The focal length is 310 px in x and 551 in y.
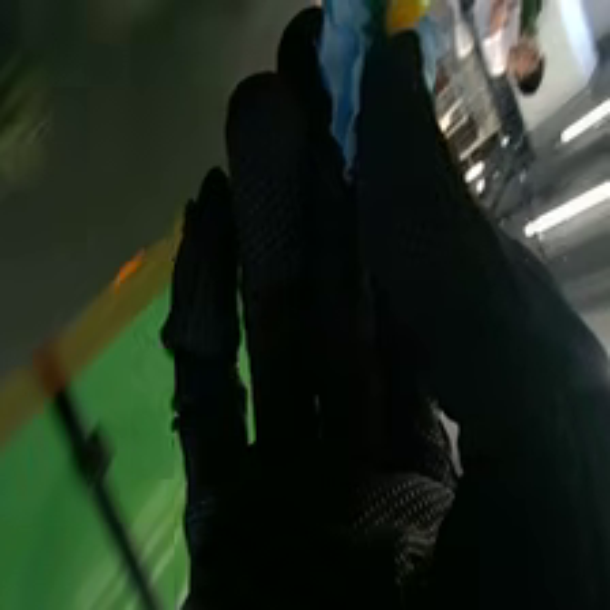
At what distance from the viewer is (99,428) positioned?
0.38m

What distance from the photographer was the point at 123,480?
38.6cm

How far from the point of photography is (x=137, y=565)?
380mm

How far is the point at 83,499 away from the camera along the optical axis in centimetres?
35.8

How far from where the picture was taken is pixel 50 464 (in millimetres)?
347

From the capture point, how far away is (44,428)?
348mm

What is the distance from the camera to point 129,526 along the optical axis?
15.02 inches

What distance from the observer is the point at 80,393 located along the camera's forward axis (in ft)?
1.22

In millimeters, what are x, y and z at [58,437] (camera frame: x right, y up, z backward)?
(-289, -88, -353)

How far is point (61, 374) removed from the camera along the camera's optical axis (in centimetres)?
35.0
